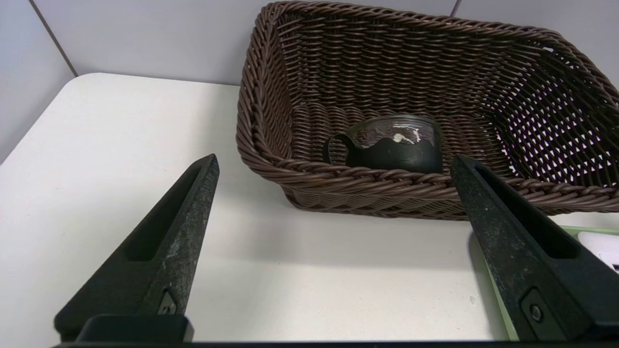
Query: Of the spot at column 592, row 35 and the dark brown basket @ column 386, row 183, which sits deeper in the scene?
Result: The spot at column 592, row 35 is deeper.
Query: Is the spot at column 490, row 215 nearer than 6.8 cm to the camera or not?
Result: nope
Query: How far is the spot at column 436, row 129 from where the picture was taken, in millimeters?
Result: I'd estimate 238 mm.
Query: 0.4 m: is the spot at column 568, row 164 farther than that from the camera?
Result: nope
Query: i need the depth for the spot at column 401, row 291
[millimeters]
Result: The depth is 244 mm.
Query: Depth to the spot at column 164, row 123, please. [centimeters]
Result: About 32.4 cm.
